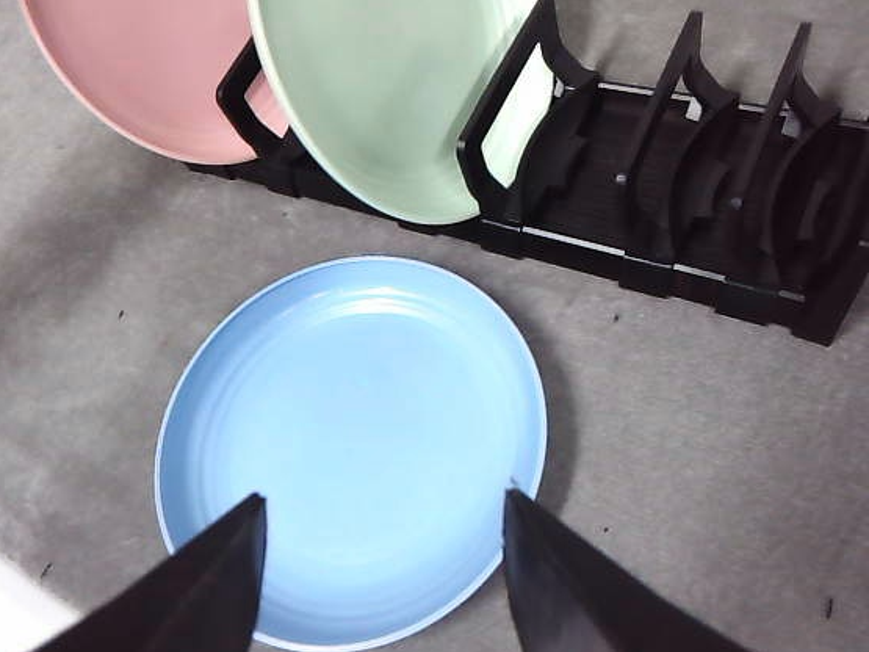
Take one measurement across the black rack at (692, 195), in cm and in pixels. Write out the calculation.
Physical size ≈ 13.1 cm
Edges: (623, 285), (699, 13)
Apparent size = √((699 - 623)² + (285 - 13)²) = 282 px
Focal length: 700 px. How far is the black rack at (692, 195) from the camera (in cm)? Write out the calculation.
Depth = focal length · physical size / apparent size = 700 · 13.1 / 282 = 32.5 cm
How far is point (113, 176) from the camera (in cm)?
51.6
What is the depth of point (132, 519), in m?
0.385
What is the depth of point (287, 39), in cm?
31.0
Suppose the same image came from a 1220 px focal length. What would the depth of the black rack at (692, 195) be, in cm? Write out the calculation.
Depth = focal length · physical size / apparent size = 1220 · 13.1 / 282 = 56.7 cm
